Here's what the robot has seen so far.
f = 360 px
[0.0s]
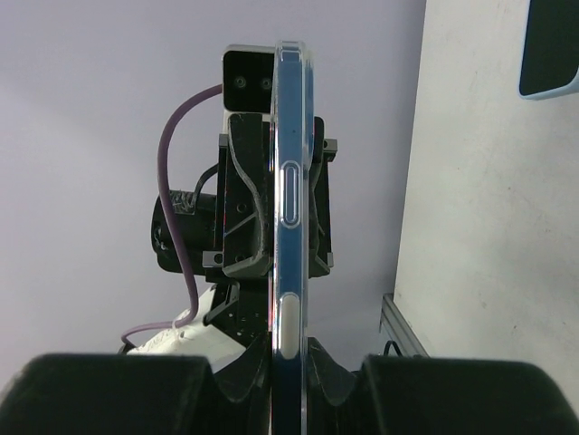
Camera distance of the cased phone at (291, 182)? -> 105 millimetres
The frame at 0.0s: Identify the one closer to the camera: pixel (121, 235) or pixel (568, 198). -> pixel (568, 198)
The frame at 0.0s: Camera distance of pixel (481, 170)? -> 405 millimetres
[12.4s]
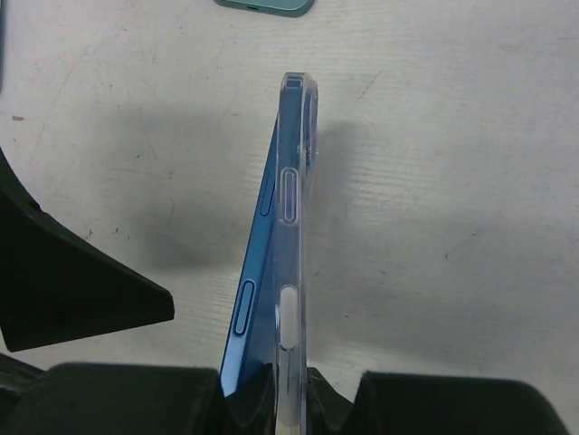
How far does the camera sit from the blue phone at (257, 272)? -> 111 millimetres
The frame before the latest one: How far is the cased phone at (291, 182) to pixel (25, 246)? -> 746 millimetres
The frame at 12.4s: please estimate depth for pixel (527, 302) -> 174 millimetres
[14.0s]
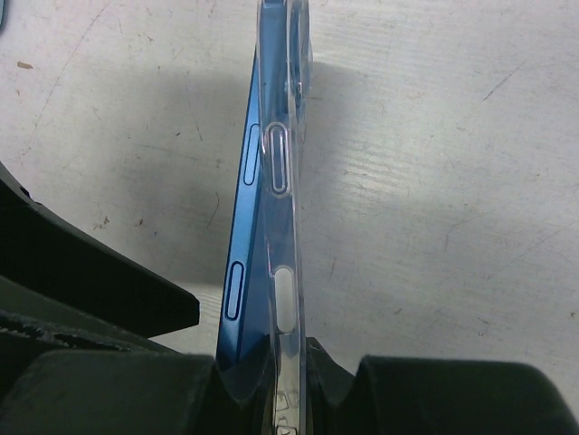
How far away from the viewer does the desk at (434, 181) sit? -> 157 millimetres
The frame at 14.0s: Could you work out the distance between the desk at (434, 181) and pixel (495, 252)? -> 39 millimetres
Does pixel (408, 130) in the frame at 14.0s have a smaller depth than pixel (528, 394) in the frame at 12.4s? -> no
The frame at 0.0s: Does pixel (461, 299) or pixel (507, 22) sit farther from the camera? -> pixel (461, 299)
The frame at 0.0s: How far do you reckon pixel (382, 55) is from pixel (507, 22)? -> 253 millimetres
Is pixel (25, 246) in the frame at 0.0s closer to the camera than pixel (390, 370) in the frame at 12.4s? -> no
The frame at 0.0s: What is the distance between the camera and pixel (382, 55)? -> 593 millimetres
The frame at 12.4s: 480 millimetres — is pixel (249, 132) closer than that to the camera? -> yes
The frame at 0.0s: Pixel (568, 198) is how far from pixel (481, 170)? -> 132 millimetres
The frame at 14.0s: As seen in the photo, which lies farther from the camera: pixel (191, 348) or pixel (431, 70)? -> pixel (191, 348)
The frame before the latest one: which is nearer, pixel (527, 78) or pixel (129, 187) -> pixel (527, 78)
